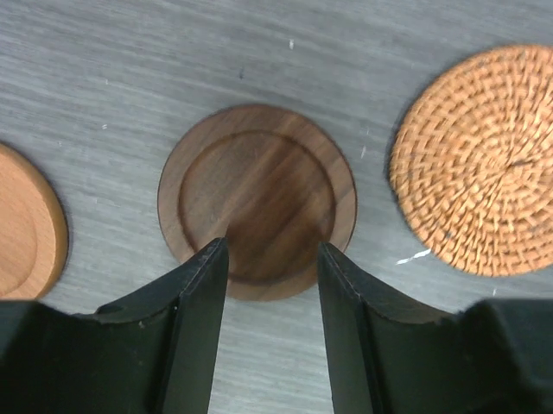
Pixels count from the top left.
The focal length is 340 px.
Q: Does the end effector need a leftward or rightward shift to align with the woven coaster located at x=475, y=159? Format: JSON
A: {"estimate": "right"}
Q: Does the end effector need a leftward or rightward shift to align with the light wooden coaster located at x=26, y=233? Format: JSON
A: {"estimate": "left"}
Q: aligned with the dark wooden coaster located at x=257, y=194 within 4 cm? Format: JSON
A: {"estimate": true}
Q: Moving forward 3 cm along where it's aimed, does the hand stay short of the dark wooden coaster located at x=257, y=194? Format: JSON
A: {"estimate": false}
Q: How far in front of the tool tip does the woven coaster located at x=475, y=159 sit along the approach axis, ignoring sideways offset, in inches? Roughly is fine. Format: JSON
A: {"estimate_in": 1}
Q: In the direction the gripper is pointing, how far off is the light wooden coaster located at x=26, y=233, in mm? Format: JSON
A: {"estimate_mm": 9}
